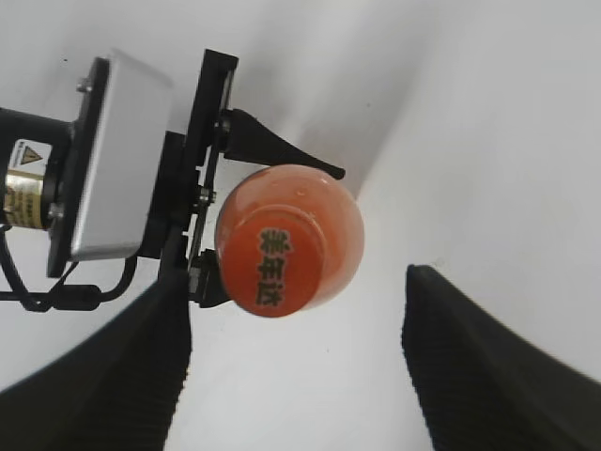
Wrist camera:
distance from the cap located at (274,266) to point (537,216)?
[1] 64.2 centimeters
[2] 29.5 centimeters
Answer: [2]
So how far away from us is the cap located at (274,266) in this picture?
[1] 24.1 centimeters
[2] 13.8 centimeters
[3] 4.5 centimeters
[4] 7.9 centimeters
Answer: [2]
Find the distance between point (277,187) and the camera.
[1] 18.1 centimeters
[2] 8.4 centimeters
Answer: [1]
